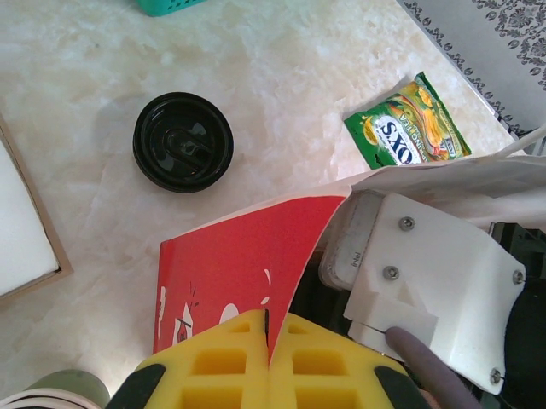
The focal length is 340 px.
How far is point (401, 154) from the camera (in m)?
0.42
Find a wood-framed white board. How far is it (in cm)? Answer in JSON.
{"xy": [21, 230], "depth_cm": 23.2}
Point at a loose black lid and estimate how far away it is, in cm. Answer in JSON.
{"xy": [182, 141], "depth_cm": 31.8}
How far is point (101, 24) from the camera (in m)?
0.33
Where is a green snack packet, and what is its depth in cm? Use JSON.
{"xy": [408, 129], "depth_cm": 42.3}
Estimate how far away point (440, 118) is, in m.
0.46
